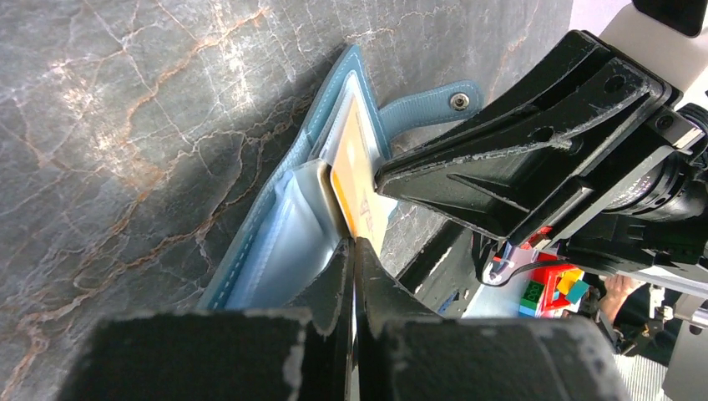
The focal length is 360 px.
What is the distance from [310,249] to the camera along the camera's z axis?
0.14 m

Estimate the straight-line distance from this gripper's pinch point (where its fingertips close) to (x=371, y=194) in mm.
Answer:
41

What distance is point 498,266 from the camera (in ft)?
1.53

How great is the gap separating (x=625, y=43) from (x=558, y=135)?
0.06m

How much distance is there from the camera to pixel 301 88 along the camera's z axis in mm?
145

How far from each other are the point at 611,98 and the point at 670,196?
0.313 feet

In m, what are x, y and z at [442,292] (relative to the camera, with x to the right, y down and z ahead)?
(0.076, 0.084, 0.336)

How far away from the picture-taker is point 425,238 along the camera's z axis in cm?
28.1

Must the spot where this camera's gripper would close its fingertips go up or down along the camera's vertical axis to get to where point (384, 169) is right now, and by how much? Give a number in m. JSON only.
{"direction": "up", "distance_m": 0.035}

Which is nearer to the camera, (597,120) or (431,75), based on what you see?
(597,120)

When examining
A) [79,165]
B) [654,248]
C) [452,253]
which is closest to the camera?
[79,165]

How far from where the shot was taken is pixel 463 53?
26.0 centimetres

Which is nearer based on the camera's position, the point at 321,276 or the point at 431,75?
the point at 321,276

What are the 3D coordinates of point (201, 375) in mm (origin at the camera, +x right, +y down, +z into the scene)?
(-13, 15, 30)

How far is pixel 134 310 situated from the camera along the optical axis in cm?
11.2

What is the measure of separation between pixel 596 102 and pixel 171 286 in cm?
17.9

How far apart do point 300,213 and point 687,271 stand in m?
0.26

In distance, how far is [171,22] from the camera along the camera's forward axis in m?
0.10

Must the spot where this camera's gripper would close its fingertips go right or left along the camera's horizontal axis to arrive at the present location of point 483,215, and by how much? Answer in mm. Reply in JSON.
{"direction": "right", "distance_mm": 71}

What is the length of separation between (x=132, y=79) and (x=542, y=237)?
19.5cm

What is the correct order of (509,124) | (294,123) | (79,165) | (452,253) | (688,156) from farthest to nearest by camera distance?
1. (452,253)
2. (688,156)
3. (509,124)
4. (294,123)
5. (79,165)

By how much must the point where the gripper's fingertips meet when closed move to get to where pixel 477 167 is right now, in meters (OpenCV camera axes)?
(0.060, -0.035, 0.029)

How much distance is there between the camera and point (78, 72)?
0.09m

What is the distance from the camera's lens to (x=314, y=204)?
14.0 cm

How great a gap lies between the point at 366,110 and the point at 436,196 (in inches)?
2.30

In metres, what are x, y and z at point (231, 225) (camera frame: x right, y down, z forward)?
(-0.047, 0.008, 0.134)
